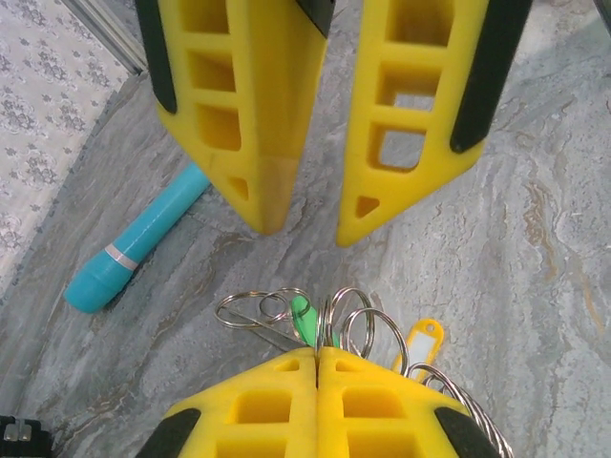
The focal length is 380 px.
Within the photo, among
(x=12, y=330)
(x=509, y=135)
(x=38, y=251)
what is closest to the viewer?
(x=509, y=135)

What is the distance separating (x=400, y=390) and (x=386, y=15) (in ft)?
0.216

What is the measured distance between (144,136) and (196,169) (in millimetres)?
204

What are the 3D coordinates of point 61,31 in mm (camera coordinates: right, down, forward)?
(-431, -345, 642)

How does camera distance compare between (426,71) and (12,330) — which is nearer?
(426,71)

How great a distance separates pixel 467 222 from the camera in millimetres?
281

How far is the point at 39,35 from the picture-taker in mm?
607

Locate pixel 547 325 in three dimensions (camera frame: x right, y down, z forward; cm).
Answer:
(14.5, 5.9, 22.6)

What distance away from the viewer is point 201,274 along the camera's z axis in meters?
0.369

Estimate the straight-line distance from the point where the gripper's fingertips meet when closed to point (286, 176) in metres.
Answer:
0.051

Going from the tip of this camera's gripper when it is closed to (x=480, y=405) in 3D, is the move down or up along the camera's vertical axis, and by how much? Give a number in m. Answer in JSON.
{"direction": "down", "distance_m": 0.069}

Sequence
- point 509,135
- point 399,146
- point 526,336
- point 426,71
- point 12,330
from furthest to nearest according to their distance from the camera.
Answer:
point 12,330, point 399,146, point 509,135, point 526,336, point 426,71

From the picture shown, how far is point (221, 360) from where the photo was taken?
0.310 meters

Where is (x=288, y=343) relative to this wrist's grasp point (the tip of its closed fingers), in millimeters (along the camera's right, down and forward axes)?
(-18, 54, 198)

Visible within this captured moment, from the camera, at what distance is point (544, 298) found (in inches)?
9.21

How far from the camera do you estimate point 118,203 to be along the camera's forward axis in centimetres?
49.8

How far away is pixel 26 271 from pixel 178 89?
57.2 centimetres

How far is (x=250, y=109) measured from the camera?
0.077 meters

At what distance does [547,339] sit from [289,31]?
0.752ft

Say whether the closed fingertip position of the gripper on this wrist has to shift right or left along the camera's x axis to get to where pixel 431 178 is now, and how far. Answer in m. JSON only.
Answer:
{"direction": "right", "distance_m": 0.022}

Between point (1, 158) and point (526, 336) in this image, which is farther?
point (1, 158)

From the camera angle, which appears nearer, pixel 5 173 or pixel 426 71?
pixel 426 71

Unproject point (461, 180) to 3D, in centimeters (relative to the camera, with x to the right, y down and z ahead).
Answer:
(12.2, -3.9, 30.0)

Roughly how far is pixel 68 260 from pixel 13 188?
172 mm

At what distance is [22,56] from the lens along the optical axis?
1.903ft

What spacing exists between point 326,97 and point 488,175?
0.689 feet

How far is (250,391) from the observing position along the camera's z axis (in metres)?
0.071
